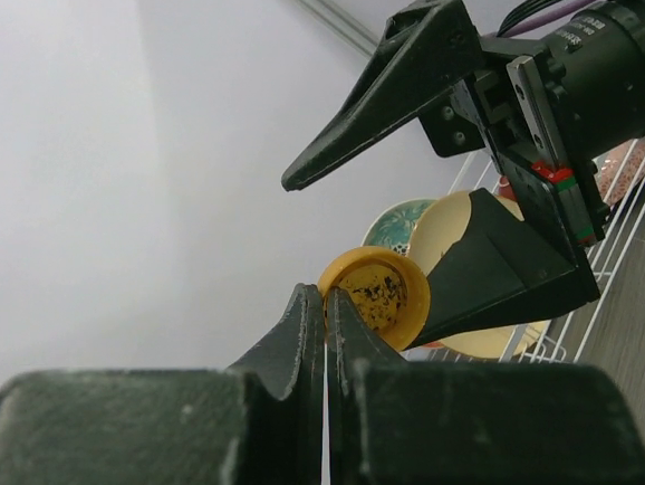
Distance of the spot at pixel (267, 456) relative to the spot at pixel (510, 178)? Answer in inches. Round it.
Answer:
7 inches
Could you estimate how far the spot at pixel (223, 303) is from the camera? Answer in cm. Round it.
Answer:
67 centimeters
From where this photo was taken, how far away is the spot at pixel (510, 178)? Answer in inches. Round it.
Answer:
8 inches
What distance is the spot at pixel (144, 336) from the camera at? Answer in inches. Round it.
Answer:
25 inches
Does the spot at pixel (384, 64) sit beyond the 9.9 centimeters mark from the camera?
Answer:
yes
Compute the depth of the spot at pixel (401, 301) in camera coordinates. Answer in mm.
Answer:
155 millimeters
